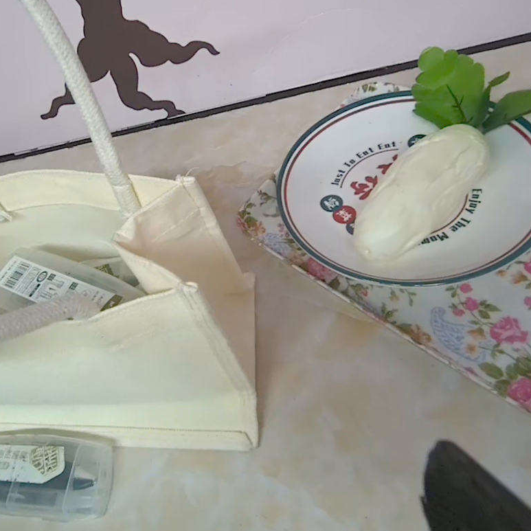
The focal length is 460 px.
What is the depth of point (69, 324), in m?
0.220
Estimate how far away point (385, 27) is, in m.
0.509
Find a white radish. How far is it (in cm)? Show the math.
Position in the image: (433, 174)
Opposite edges: (371, 260), (473, 127)
Apparent size = √((473 - 371)² + (260 - 127)²) = 168 px
Actual size ≈ 12.3 cm
Distance from the camera = focal length × actual size / apparent size = 460 × 12.3 / 168 = 33.7 cm
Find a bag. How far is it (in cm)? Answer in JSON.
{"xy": [140, 375], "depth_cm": 25.9}
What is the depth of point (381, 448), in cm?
27.7
